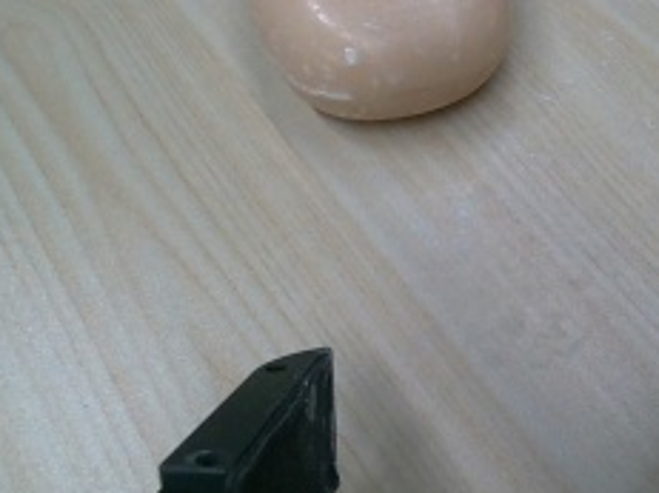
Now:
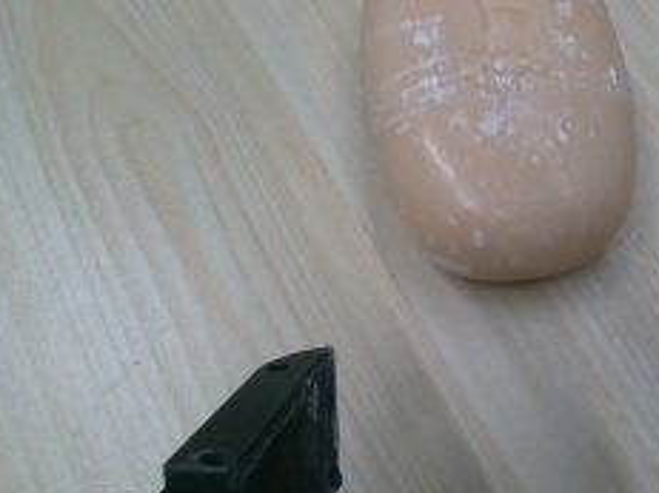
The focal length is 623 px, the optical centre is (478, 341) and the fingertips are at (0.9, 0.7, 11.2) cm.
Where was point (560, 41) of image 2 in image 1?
out of view
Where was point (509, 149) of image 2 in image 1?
out of view
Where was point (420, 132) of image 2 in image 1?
out of view
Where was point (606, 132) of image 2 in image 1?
out of view
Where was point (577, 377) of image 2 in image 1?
[480, 205]
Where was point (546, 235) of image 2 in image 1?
[419, 44]
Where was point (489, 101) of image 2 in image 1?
out of view
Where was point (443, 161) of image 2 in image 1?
out of view
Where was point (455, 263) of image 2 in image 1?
[334, 91]
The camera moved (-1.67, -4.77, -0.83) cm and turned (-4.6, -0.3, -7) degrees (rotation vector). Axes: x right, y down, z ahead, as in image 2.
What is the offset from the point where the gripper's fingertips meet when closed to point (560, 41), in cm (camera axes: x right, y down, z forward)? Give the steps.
Same point in image 1: out of view, so can't triangulate
Depth ≈ 13.0 cm
Right of the camera = (x − centre x) × depth / focal length = (560 − 478) × 13.0 / 623 = 1.7 cm
Down from the camera = (y − centre y) × depth / focal length = (41 − 341) × 13.0 / 623 = -6.3 cm
Offset = (right, down, depth) − fingertips = (1.7, -6.3, 13.0) − (0.9, 0.7, 11.2) = (0.8, -7.0, 1.8) cm
If I closed now, would that point be between the fingertips? no
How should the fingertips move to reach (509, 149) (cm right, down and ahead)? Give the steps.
Same point in image 1: out of view, so can't triangulate
Depth ≈ 12.3 cm
Right of the camera = (x − centre x) × depth / focal length = (509 − 478) × 12.3 / 623 = 0.6 cm
Down from the camera = (y − centre y) × depth / focal length = (149 − 341) × 12.3 / 623 = -3.8 cm
Offset = (right, down, depth) − fingertips = (0.6, -3.8, 12.3) − (0.9, 0.7, 11.2) = (-0.3, -4.5, 1.1) cm
If I closed now, would that point be between the fingertips? no
